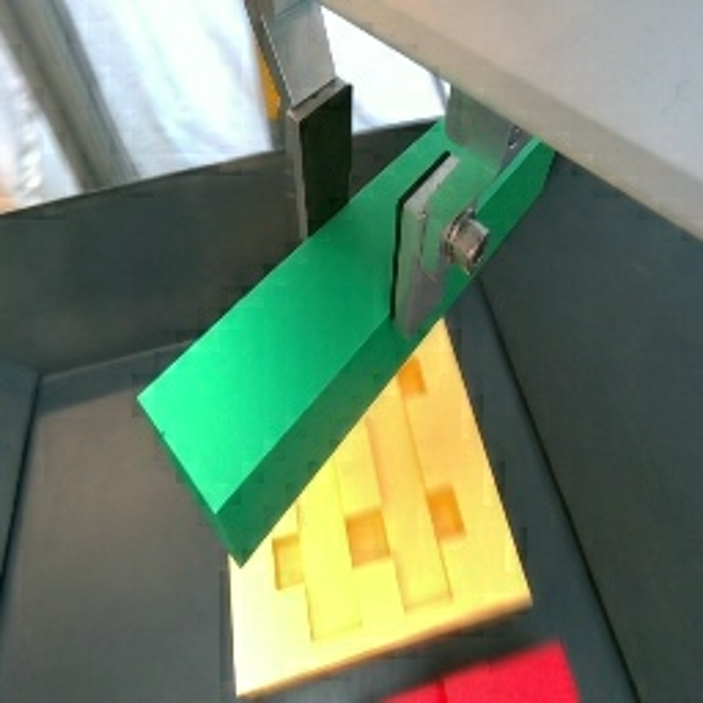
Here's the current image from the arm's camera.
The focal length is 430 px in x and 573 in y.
Does the board located at (383, 539) appear deeper in the image than pixel (56, 413)? (yes/no)
no
Does pixel (407, 89) appear deeper in the image than pixel (339, 668)? (yes/no)
yes
Does pixel (306, 163) appear deeper in the image than pixel (135, 561)? (yes/no)
no
how far is pixel (407, 89) from the board located at (383, 539) in real life
Give it in cm.
38.2 cm
